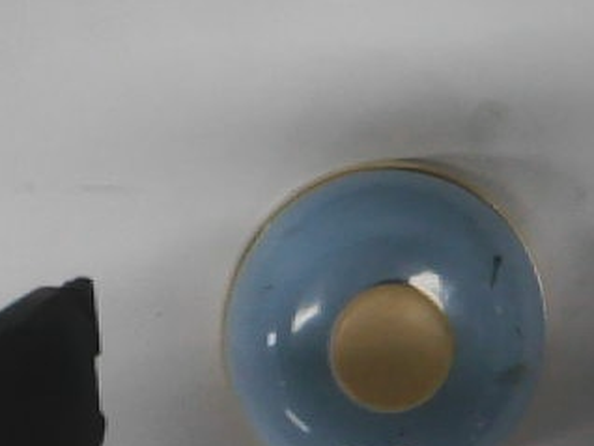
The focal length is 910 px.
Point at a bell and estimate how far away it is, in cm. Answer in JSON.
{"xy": [383, 327], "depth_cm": 15.2}
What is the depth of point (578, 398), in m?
0.192
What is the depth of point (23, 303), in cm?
9.1
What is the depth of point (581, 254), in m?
0.195
